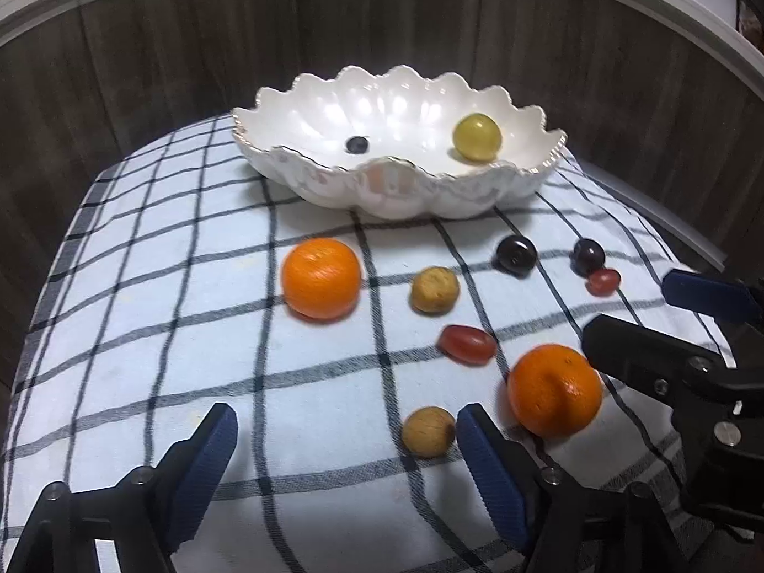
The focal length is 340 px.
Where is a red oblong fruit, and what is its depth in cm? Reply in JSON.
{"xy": [468, 344], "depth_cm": 15.9}
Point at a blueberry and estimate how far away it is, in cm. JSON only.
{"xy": [357, 145], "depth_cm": 29.1}
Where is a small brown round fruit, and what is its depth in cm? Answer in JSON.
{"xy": [428, 431], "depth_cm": 12.7}
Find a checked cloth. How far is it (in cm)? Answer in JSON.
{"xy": [333, 544], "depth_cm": 11.4}
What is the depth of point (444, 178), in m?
0.168
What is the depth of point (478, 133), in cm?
25.4
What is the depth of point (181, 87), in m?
0.420
